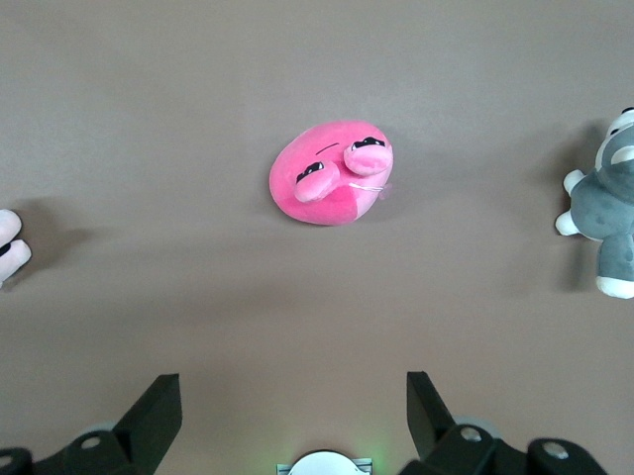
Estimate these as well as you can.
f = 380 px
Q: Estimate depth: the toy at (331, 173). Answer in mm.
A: 461 mm
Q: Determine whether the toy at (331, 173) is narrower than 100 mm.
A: No
